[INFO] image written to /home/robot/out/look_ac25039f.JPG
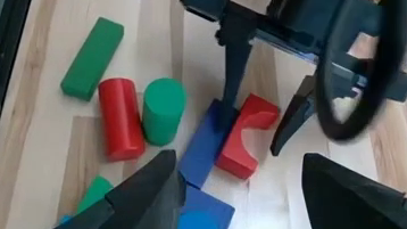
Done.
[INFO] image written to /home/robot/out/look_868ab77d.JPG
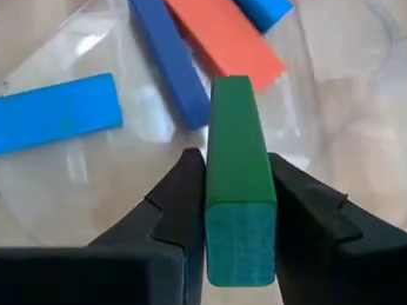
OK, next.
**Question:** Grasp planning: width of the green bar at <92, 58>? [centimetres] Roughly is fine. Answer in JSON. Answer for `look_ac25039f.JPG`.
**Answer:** {"result_cm": 3}

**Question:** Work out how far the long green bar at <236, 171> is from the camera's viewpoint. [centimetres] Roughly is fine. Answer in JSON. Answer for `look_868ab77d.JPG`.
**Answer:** {"result_cm": 9}

